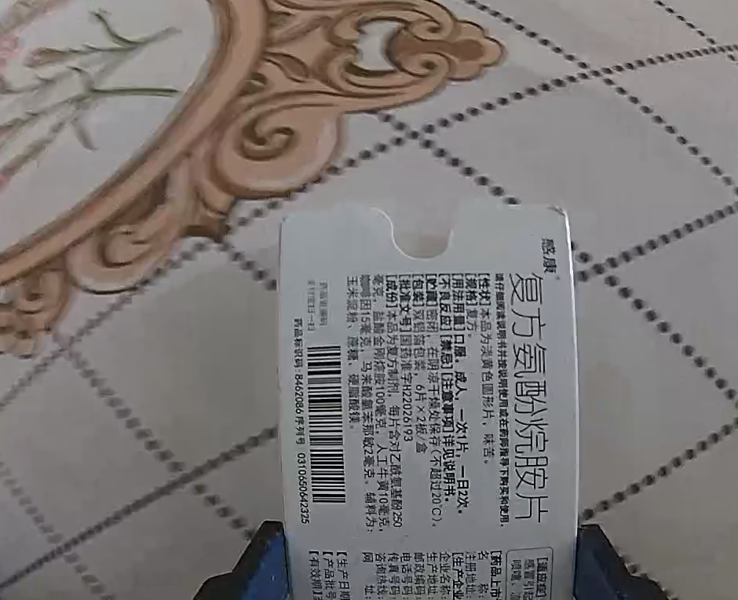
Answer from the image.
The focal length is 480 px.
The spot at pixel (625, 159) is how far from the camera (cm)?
That's 12.9 cm.
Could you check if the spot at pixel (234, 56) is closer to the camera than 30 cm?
Yes.
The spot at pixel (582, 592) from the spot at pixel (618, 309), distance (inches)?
Just about 2.9 in.
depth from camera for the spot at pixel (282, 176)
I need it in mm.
Depth: 146 mm.
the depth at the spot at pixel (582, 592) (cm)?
It's 7.7 cm away.
